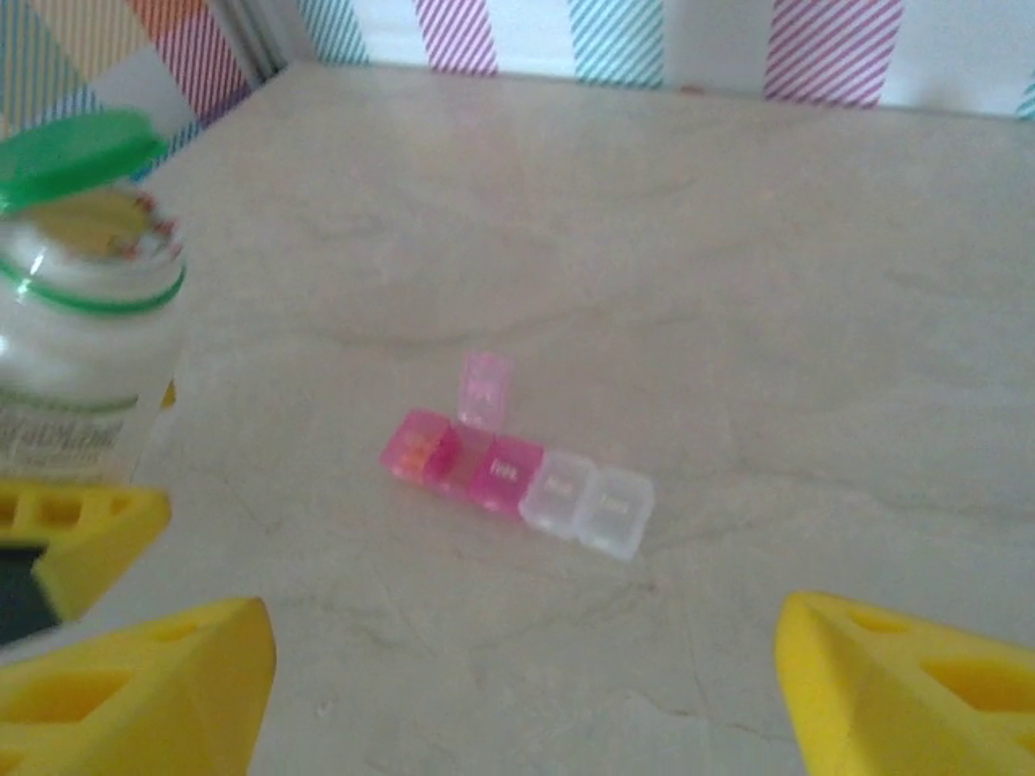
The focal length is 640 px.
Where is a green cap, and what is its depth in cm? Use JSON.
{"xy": [67, 157], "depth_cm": 12.8}
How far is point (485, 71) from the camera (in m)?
0.651
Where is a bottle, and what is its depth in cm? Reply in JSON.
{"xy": [91, 262], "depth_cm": 13.4}
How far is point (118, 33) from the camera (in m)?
0.661
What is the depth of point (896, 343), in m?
0.352
